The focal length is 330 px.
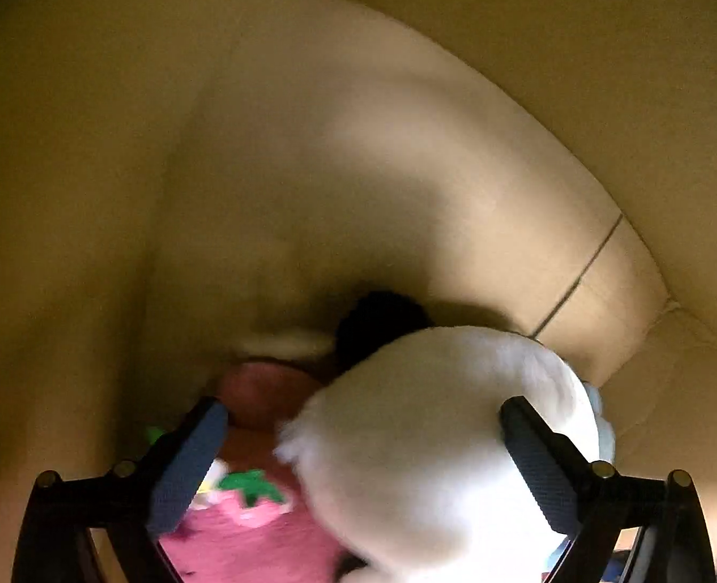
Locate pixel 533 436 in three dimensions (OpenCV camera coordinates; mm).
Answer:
(55, 45, 85)

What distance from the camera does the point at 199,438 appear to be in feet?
0.28

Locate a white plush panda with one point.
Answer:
(437, 448)

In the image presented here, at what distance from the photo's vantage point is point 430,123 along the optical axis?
15.1cm

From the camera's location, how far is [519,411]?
0.10 metres

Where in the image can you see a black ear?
(381, 316)

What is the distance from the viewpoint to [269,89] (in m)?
0.14

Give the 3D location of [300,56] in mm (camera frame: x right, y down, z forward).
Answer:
(-29, -117, 132)

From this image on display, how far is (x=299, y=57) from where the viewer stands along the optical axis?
0.13m

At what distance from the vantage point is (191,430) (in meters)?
0.08

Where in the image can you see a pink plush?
[256,538]

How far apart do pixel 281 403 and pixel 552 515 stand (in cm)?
15.8

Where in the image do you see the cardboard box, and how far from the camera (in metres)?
(422, 121), 0.151 metres

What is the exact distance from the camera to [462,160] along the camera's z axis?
0.527ft

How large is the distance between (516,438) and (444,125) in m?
0.15

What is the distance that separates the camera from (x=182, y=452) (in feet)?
0.25
